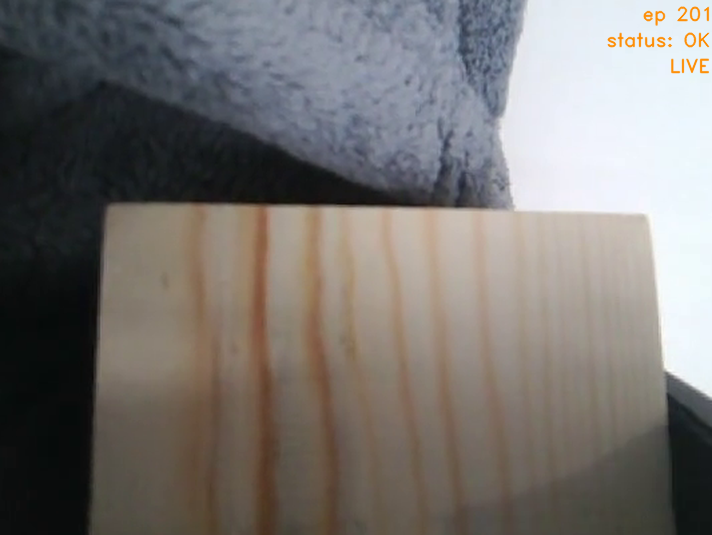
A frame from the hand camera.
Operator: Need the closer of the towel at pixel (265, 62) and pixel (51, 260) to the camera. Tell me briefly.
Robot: The towel at pixel (265, 62).
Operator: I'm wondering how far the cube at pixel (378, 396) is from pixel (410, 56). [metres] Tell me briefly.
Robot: Looks like 0.054 meters.
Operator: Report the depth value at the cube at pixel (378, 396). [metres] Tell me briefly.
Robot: 0.087 meters from the camera.
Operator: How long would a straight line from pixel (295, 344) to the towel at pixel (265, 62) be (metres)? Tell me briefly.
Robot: Around 0.037 meters, point to point.
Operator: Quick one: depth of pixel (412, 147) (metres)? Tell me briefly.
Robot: Close to 0.106 meters.
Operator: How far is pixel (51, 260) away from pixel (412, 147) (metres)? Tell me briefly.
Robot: 0.062 meters
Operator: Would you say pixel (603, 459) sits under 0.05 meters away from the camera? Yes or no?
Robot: no
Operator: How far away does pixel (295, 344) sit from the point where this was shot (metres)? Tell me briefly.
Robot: It's 0.085 meters away.
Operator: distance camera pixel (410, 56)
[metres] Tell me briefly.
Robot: Roughly 0.104 meters from the viewpoint.
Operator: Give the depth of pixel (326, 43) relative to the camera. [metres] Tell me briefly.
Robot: Approximately 0.092 meters.
